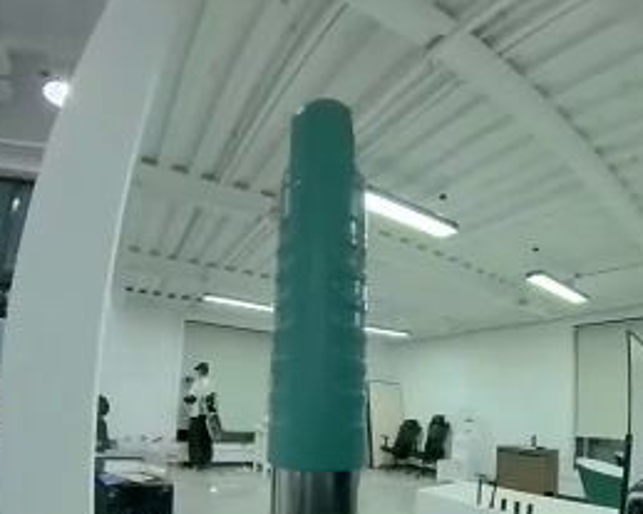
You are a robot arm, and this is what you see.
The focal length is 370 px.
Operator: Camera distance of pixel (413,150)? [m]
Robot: The distance between the camera and pixel (413,150) comes out to 2.6 m.
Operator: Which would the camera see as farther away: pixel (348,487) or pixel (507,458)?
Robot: Seen from the camera, of pixel (348,487) and pixel (507,458) the further one is pixel (507,458).
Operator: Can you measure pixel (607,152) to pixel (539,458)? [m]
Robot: The segment joining pixel (607,152) and pixel (539,458) has a length of 4.0 m.
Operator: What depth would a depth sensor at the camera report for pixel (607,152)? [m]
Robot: Pixel (607,152) lies at roughly 2.3 m from the camera.
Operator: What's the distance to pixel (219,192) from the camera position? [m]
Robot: The depth of pixel (219,192) is 3.0 m.
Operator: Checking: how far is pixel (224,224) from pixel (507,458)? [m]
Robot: Pixel (224,224) and pixel (507,458) sit about 4.9 m from each other.
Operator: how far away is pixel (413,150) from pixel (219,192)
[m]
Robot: The real-world distance between pixel (219,192) and pixel (413,150) is approximately 1.5 m.
